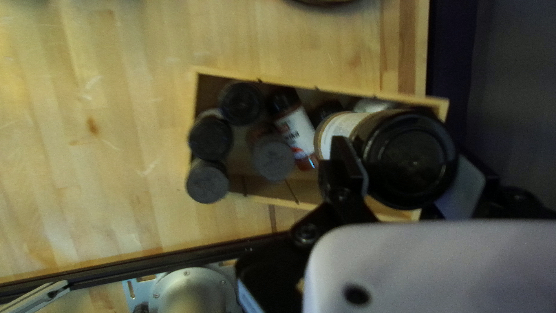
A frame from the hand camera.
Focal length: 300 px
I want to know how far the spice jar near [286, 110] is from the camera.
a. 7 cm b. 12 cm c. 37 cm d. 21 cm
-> c
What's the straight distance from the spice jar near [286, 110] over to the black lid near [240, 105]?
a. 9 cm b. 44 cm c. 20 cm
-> a
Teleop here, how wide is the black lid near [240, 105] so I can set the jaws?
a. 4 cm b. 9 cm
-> a
